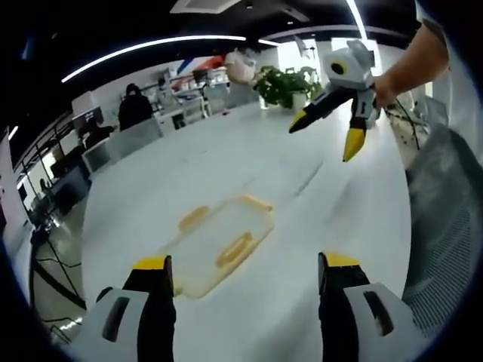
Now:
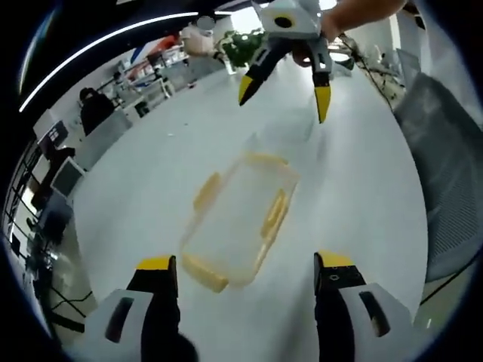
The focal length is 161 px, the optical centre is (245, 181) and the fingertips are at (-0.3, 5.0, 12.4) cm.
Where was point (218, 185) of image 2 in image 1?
[204, 216]
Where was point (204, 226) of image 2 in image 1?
[181, 245]
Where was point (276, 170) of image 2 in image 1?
[256, 215]
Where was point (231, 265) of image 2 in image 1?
[187, 281]
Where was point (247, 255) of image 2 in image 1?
[201, 276]
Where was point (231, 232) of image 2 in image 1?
[199, 256]
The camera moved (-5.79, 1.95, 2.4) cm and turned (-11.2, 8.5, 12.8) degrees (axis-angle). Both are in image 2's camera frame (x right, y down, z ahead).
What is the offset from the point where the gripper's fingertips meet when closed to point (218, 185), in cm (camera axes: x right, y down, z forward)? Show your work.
Match in image 1: (204, 216)
Lens distortion: small
Without the rotation = (204, 216) rotated by (11.2, -8.5, -12.8) degrees = (185, 196)
Shift in x = 185 − 218 = -33 px
Pixels from centre = 185 − 245 = -60 px
Depth = (focal length × move right − pixels from centre × move ahead) ÷ shift = (161 × (-5.79) − (-60) × 2.4) ÷ (-33) = (-932.19 − (-144)) ÷ (-33) = -788.19 ÷ (-33) = 23.9 cm
Right of the camera = (x − centre x) × depth ÷ focal length = (218 − 245) × 23.9 ÷ 161 = -4.0 cm
Down from the camera = (y − centre y) × depth ÷ focal length = (185 − 181) × 23.9 ÷ 161 = 0.6 cm
From the fingertips = (right, down, depth) − fingertips = (-4.0, 0.6, 23.9) − (-0.3, 5.0, 12.4) = (-3.7, -4.4, 11.5) cm
Is that point where the fingertips would close? no
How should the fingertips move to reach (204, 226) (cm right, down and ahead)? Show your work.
Match in image 1: (181, 245)
Lens distortion: too large to triangulate
Estimated depth ≈ 20.3 cm
Right of the camera ≈ -5.5 cm
Down from the camera ≈ 6.0 cm
From the fingertips = (right, down, depth) − fingertips = (-5.5, 6.0, 20.3) − (-0.3, 5.0, 12.4) = (-5.2, 1.0, 7.9) cm
Is that point where the fingertips would close? no
